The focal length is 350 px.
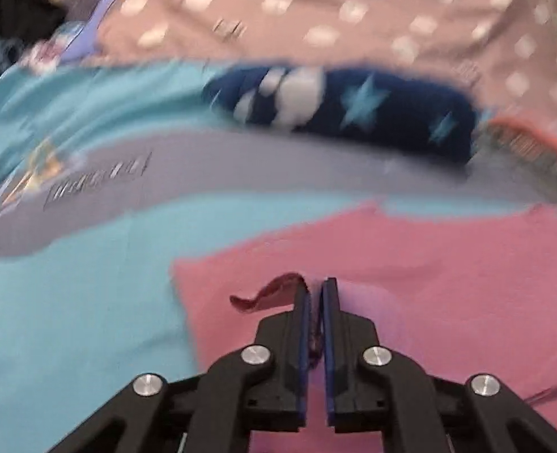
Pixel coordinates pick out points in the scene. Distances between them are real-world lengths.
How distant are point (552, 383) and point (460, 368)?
8.6 cm

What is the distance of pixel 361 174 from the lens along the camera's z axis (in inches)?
13.32

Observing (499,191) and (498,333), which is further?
(499,191)

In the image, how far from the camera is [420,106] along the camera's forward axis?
0.335 metres

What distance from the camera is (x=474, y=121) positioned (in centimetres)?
32.3

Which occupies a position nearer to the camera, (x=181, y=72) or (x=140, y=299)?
(x=140, y=299)

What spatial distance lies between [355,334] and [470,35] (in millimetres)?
1003

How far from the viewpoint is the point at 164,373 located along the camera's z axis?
19.4cm

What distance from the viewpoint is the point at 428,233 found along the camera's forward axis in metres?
0.281

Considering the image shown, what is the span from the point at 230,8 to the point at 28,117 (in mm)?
525

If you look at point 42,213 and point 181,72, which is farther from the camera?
point 181,72

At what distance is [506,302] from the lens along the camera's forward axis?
9.11 inches

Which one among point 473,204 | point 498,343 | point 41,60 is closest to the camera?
point 498,343

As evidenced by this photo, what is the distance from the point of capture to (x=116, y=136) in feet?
1.451

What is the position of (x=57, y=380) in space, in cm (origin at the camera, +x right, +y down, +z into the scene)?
(-16.6, 11.6, 20.2)

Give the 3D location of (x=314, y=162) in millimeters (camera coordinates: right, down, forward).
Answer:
(37, -66, 353)

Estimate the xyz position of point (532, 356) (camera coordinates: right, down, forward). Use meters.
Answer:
(0.185, 0.103, 0.197)

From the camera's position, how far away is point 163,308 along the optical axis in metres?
0.228

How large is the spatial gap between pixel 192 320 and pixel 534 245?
0.310 meters

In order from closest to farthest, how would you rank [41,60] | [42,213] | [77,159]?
[42,213]
[77,159]
[41,60]

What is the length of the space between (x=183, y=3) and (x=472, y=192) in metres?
0.795

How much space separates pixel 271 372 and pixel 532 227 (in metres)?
0.340

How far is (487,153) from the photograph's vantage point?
42.4 centimetres
